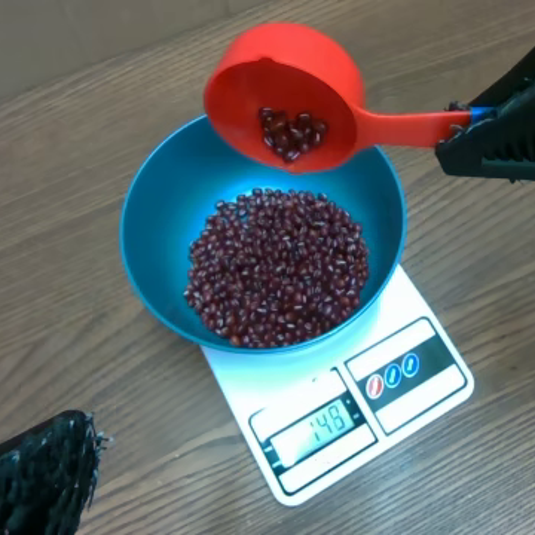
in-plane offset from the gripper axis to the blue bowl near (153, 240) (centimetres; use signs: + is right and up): (-11.3, -4.6)
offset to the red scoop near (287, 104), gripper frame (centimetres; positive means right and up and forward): (-1.7, 4.7, 12.7)
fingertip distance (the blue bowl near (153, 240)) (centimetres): 24.4
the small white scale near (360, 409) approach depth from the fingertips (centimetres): 17.6
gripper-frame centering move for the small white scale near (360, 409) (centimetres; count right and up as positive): (1.9, -15.2)
